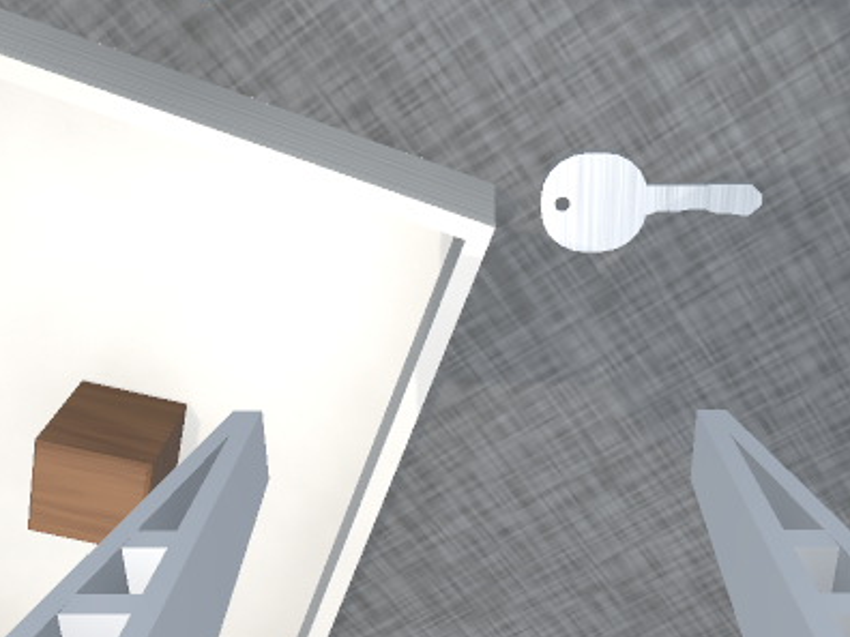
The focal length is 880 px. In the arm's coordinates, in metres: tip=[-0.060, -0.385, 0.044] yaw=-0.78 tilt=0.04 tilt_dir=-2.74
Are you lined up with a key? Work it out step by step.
Key: pixel (623, 200)
Going straight down, the gripper lands at: (484, 172)
Error right in the image: about 0.036 m
Error up in the image: about -0.007 m
Image right, in the arm's axes = (cos(yaw), sin(yaw)) = (cos(-0.78), sin(-0.78)) = (0.711, -0.703)
Image up, in the arm's axes = (-sin(yaw), cos(yaw)) = (0.703, 0.711)
Move = error right * image right + error up * image up = 0.036 * (0.711, -0.703) + (-0.007) * (0.703, 0.711) = (0.021, -0.030) m
Target = tip + move = (-0.060, -0.385) + (0.021, -0.030) = (-0.039, -0.415) m
Length of the move = sqrt(0.021^2 + (-0.030)^2) = 0.037 m
Lined up (within 0.02 m)? 0.037 >= 0.02, so no
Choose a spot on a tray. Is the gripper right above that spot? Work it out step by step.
Tray: pixel (54, 284)
Going straight down, the gripper lands at: (484, 172)
Error right in the image: about -0.117 m
Error up in the image: about -0.031 m
Image right, in the arm's axes = (cos(yaw), sin(yaw)) = (cos(-0.78), sin(-0.78)) = (0.711, -0.703)
Image up, in the arm's axes = (-sin(yaw), cos(yaw)) = (0.703, 0.711)
Move = error right * image right + error up * image up = -0.117 * (0.711, -0.703) + (-0.031) * (0.703, 0.711) = (-0.105, 0.060) m
Target = tip + move = (-0.060, -0.385) + (-0.105, 0.060) = (-0.165, -0.325) m
Length of the move = sqrt((-0.105)^2 + 0.060^2) = 0.121 m
Lined up (within 0.02 m)? 0.121 >= 0.02, so no
